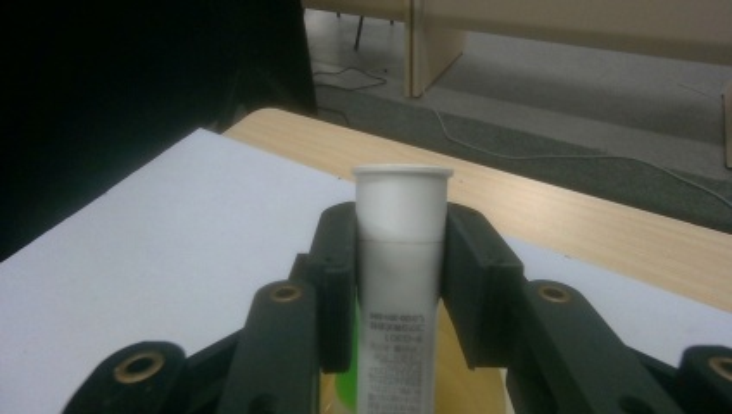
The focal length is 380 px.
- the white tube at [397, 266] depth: 3.0 inches
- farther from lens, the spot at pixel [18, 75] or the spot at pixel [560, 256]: the spot at pixel [18, 75]
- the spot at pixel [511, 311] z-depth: 2.8 inches
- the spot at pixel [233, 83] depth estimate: 51.0 inches
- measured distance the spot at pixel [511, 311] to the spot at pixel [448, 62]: 78.6 inches
